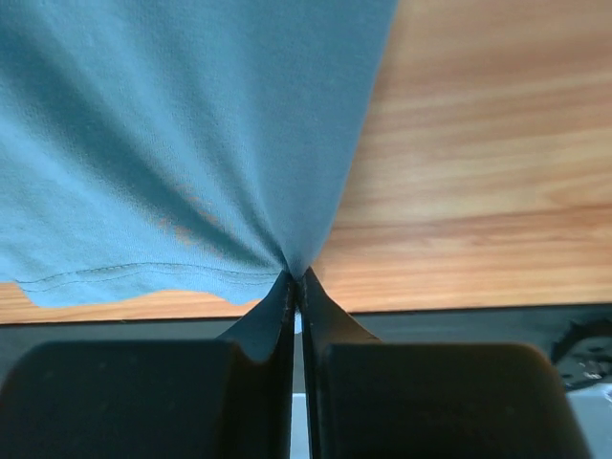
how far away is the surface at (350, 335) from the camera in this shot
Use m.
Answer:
0.082 meters from the camera.
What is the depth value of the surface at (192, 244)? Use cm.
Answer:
About 14.5 centimeters.
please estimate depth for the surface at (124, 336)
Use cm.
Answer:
Close to 22.2 centimeters.
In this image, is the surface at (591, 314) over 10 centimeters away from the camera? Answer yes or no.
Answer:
yes
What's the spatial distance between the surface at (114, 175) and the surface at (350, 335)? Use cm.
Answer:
approx 9.1 centimeters
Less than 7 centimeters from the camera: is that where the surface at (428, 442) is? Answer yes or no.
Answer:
yes
